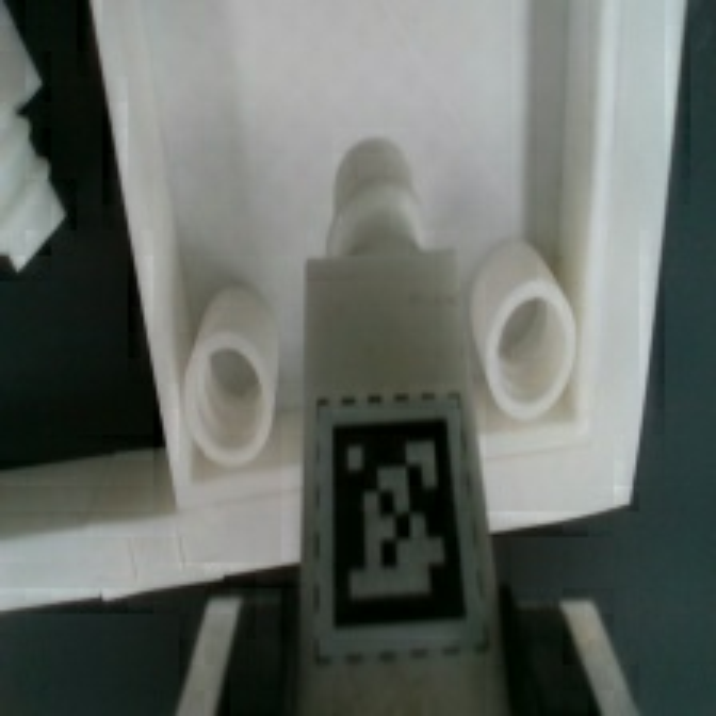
Prompt: which one closer to camera, the spot at pixel (624, 519) or the spot at pixel (55, 554)?
Response: spot at pixel (55, 554)

Prompt: which one closer to camera, the spot at pixel (698, 49) or the spot at pixel (663, 583)?
Response: spot at pixel (698, 49)

Prompt: Distance from the spot at pixel (618, 423) to the spot at pixel (110, 497) in m?
Response: 0.207

Prompt: Looking at this photo, what's the depth of the spot at pixel (618, 423) in m?
Response: 0.200

Prompt: Using depth, how far is the spot at pixel (55, 554) from the spot at pixel (663, 583) in m?
Response: 0.284

Prompt: What's the distance to the spot at pixel (110, 497) from the camera position in m?
Response: 0.211

Prompt: Quick one: depth of the spot at pixel (75, 535) in m?
Response: 0.203

Prompt: Estimate, in the real 3D scene, the distance from the spot at pixel (698, 49) to the spot at pixel (75, 535). Answer in m.
Response: 0.267

